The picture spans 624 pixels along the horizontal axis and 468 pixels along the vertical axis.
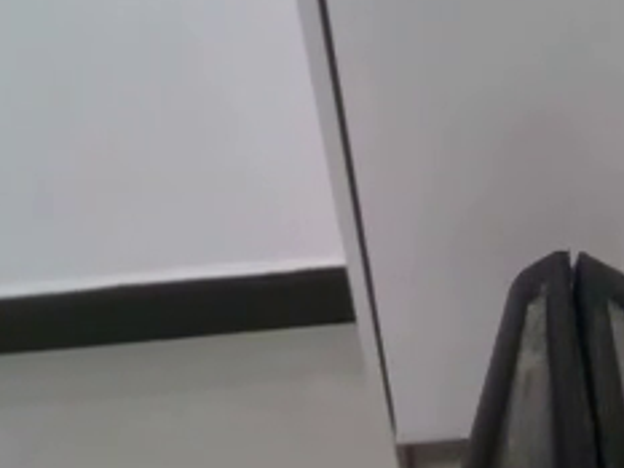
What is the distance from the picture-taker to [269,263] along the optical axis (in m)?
0.878

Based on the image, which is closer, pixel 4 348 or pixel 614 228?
pixel 614 228

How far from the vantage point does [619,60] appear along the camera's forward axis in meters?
0.444

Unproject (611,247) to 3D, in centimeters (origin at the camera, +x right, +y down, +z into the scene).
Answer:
(18.4, 0.7, 51.7)

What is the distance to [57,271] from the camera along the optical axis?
891 mm

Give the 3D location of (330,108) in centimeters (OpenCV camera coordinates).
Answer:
(1.1, -6.4, 46.3)

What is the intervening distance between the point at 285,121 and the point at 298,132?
0.049ft

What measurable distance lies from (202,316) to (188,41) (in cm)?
28.1

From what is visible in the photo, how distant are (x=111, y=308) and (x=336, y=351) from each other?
221mm

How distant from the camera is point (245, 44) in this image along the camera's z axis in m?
0.752

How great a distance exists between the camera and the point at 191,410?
0.856 meters

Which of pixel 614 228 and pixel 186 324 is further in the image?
pixel 186 324

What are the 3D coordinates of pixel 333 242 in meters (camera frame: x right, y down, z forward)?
(0.023, 0.009, 0.859)

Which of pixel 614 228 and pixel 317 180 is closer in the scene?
pixel 614 228

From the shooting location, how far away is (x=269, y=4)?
0.729m

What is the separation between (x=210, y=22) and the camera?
74.5cm

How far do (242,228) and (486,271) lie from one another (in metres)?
0.368

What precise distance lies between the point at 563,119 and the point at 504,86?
4.0 centimetres

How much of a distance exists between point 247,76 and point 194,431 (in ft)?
1.085

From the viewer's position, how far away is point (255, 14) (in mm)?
736

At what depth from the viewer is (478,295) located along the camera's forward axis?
1.780 feet
